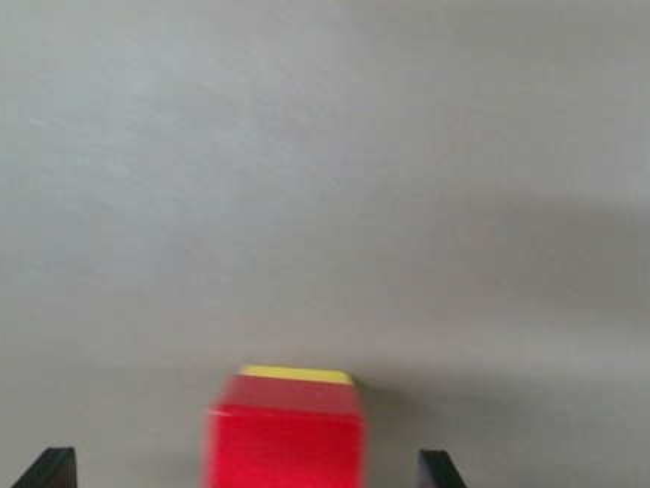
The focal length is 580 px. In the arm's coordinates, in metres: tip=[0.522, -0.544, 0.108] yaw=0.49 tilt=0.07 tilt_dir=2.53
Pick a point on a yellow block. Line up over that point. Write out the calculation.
Yellow block: pixel (275, 372)
Spot straight below the gripper: (256, 430)
Gap right in the image ~ 0.003 m
Gap up in the image ~ 0.001 m
Image right, in the arm's axes = (cos(yaw), sin(yaw)) = (cos(0.49), sin(0.49)) = (0.882, 0.471)
Image up, in the arm's axes = (-sin(yaw), cos(yaw)) = (-0.471, 0.882)
Move = gap right * image right + gap up * image up = 0.003 * (0.882, 0.471) + 0.001 * (-0.471, 0.882) = (0.002, 0.002) m
Target = tip + move = (0.522, -0.544) + (0.002, 0.002) = (0.524, -0.542) m
Length of the move = sqrt(0.002**2 + 0.002**2) = 0.003 m
Lined up already (within 0.02 m)? 0.003 < 0.02, so yes
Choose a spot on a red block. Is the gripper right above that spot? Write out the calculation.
Red block: pixel (285, 438)
Spot straight below the gripper: (256, 430)
Gap right in the image ~ 0.010 m
Gap up in the image ~ -0.003 m
Image right, in the arm's axes = (cos(yaw), sin(yaw)) = (cos(0.49), sin(0.49)) = (0.882, 0.471)
Image up, in the arm's axes = (-sin(yaw), cos(yaw)) = (-0.471, 0.882)
Move = gap right * image right + gap up * image up = 0.010 * (0.882, 0.471) + (-0.003) * (-0.471, 0.882) = (0.010, 0.002) m
Target = tip + move = (0.522, -0.544) + (0.010, 0.002) = (0.532, -0.542) m
Length of the move = sqrt(0.010**2 + 0.002**2) = 0.010 m
Lined up (within 0.02 m)? 0.010 < 0.02, so yes
